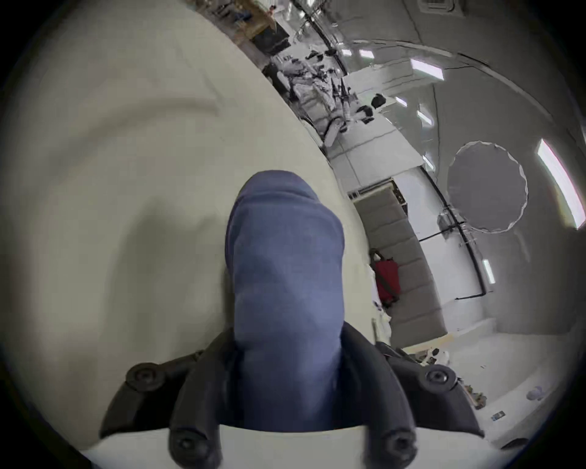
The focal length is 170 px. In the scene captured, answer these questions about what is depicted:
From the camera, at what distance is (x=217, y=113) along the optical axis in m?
0.199

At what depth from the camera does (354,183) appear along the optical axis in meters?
2.858

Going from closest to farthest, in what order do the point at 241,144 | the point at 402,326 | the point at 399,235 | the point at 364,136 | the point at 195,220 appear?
the point at 195,220 < the point at 241,144 < the point at 402,326 < the point at 399,235 < the point at 364,136

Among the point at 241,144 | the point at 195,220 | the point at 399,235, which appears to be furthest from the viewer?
the point at 399,235

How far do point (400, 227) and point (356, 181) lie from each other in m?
2.027

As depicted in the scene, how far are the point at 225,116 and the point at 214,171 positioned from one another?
12.7cm

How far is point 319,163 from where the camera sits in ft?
2.396

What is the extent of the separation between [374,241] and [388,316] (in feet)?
1.748

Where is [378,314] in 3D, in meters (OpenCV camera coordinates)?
(0.422, 0.390, 0.736)

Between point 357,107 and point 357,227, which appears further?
point 357,107

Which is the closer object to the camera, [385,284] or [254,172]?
[254,172]

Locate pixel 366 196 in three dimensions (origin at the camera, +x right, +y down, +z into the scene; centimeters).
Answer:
(61.2, -32.6, 134.3)

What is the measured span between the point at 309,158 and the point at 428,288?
0.949 meters

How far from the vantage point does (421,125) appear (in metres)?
5.488

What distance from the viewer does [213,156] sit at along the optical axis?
0.171 meters

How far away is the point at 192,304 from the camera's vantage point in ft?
0.317

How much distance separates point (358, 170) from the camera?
9.442ft

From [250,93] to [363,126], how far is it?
12.439 feet

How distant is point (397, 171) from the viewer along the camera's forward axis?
2443mm

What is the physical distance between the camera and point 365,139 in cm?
298.0

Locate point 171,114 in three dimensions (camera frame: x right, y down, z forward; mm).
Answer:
(-130, -129, 125)

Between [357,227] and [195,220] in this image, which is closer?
[195,220]

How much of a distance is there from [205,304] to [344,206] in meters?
0.865
